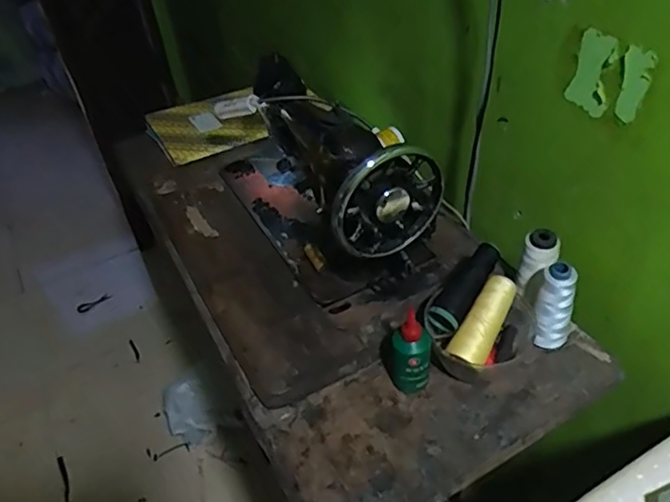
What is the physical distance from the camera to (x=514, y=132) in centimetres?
74.2

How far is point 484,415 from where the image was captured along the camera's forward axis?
0.633m

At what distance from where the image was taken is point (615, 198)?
646mm

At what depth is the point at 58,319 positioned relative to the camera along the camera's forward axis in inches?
71.49

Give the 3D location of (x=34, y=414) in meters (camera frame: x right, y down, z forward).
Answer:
(-0.756, 0.412, 1.550)

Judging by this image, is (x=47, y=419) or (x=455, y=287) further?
(x=47, y=419)

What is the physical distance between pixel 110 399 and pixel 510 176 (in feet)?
4.054

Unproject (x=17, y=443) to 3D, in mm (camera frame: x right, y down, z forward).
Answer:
(-768, 466, 1490)

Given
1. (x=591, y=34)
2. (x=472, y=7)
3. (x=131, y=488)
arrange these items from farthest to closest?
(x=131, y=488) > (x=472, y=7) > (x=591, y=34)

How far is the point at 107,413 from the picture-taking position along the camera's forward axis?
1.536m

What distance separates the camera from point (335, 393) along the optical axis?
669 mm

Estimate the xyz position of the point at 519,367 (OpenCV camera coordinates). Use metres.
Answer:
(0.213, 0.133, 0.671)

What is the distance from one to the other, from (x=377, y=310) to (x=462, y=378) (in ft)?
0.441

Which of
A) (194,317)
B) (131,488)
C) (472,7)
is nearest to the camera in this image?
(472,7)

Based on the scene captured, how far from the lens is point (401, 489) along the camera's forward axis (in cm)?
58.3

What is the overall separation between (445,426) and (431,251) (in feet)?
0.785

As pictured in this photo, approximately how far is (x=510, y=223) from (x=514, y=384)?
24.1 cm

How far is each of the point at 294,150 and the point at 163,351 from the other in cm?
94.8

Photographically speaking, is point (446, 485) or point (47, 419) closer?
point (446, 485)

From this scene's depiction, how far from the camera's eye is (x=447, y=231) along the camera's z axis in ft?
2.631

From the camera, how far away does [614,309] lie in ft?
2.324

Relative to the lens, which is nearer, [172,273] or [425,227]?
[425,227]

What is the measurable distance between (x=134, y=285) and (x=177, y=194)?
1019 mm
